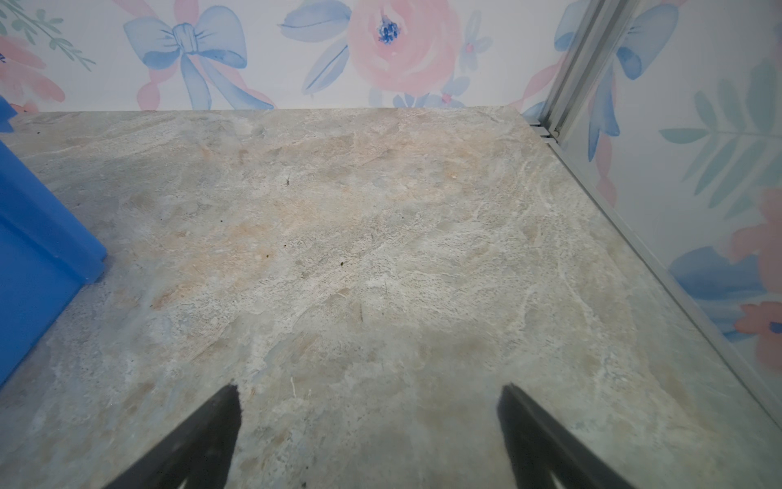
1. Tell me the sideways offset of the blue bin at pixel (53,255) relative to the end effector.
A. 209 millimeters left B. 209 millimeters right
A. 209 millimeters left
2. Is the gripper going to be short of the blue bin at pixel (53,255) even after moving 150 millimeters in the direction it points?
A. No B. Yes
A. No
